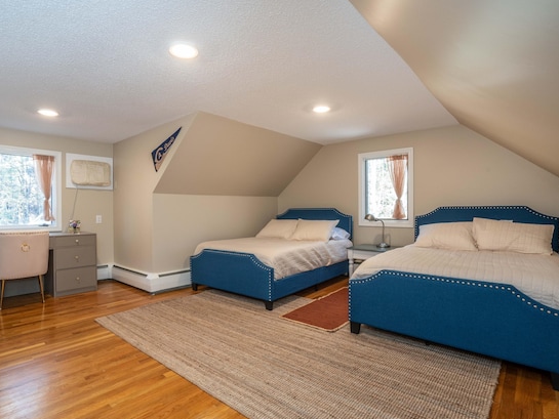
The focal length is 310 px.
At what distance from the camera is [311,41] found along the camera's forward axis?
1946mm

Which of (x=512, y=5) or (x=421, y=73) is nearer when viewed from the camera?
(x=512, y=5)

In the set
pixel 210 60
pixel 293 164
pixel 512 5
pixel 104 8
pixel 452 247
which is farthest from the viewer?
pixel 293 164

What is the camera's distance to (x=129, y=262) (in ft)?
14.5

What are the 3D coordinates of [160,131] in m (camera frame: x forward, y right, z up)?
(3.86, -1.51, 0.98)

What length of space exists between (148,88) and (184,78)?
42 cm

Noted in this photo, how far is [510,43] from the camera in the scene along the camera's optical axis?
121cm

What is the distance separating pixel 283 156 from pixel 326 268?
1.84 meters

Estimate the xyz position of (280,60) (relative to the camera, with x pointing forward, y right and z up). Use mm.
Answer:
(2196, 2, 1043)

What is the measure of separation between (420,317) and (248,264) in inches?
69.7

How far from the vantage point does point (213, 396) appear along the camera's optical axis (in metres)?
1.82

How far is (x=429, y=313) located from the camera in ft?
7.78

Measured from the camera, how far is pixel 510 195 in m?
3.76

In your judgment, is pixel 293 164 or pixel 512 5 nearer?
pixel 512 5

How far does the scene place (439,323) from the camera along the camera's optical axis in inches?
91.9

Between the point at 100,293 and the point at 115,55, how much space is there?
3146 millimetres

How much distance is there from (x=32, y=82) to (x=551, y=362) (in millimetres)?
4144

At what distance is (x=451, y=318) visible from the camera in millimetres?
2283

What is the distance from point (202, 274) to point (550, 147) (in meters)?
3.61

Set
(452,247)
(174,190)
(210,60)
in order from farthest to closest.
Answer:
(174,190) > (452,247) > (210,60)

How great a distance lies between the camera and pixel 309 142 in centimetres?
494

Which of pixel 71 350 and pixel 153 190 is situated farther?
pixel 153 190

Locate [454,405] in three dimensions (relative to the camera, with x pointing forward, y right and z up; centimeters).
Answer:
(177, 96, -108)
